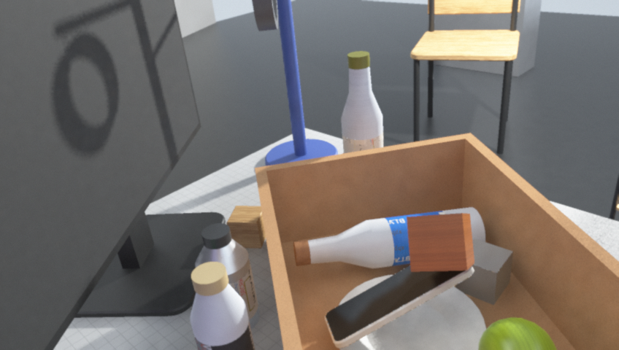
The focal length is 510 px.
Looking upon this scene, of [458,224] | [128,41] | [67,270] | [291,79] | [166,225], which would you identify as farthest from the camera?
[291,79]

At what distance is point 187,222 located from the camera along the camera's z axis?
2.550ft

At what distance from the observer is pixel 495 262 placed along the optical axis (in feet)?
1.862

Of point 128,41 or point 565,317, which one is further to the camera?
point 128,41

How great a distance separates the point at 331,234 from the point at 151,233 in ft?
0.880

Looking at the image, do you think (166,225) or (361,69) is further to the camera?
(166,225)

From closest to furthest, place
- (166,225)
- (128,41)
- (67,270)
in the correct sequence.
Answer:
(67,270) < (128,41) < (166,225)

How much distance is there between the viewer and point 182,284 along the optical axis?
650 mm

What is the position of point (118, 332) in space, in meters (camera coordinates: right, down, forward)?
(-0.224, 0.185, 0.599)

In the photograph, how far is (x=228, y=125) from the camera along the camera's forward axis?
9.658ft

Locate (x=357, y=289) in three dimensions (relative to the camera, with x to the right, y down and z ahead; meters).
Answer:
(0.056, 0.134, 0.599)

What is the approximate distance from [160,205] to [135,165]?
0.199m

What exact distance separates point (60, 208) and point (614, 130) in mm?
2565

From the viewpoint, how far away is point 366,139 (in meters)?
0.729

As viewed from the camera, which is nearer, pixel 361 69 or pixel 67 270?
pixel 67 270

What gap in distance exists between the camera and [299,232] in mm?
715

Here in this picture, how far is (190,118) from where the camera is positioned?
88.2 cm

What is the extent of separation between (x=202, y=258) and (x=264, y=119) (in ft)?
8.057

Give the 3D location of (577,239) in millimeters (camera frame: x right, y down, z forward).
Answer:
(251, 61, 478)

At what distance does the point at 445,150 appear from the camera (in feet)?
2.276

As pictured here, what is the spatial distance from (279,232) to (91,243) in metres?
0.251

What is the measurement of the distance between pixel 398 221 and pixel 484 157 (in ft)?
0.452

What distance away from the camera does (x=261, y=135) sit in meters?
2.767
